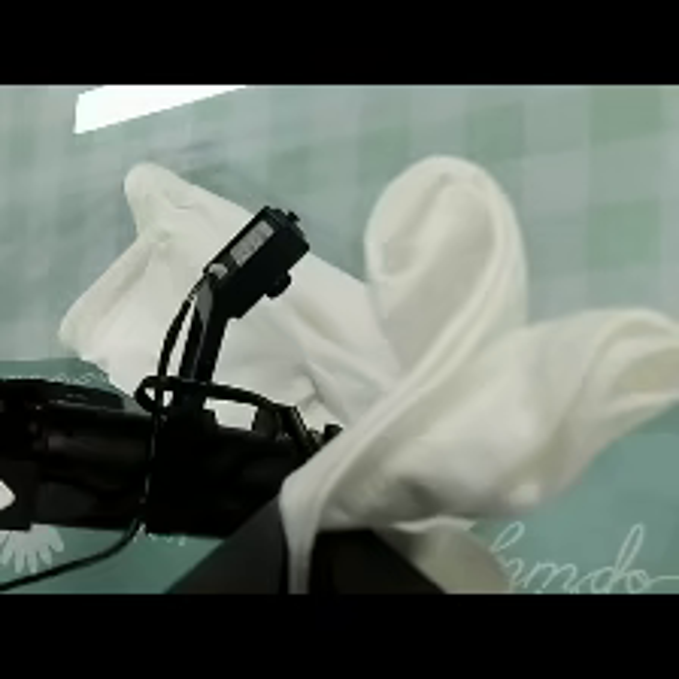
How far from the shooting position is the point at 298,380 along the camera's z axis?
51.3cm

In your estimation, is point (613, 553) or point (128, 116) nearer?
point (613, 553)

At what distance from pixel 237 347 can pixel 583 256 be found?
0.25 m

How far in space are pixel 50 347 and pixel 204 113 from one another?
0.25 meters

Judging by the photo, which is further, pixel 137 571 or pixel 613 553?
pixel 137 571

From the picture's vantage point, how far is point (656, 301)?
404mm

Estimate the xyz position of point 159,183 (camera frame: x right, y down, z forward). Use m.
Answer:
(-0.115, -0.165, 0.590)

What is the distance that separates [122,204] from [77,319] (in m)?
0.11

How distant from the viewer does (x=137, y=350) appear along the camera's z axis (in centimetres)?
57.8

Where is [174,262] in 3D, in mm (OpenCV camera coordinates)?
(-99, -94, 568)

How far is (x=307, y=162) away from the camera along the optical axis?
1.758 feet

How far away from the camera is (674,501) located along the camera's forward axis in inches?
15.01

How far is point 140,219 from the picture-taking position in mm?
596

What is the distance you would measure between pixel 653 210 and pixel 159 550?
0.42 meters

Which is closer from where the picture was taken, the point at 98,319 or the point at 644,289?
the point at 644,289

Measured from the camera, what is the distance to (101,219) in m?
0.64

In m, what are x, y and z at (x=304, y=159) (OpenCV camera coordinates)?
(0.008, -0.169, 0.537)

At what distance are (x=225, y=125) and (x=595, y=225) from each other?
31.0cm

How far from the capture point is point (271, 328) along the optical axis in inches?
20.05

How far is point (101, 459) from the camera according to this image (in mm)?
356

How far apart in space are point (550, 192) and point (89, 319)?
15.11 inches
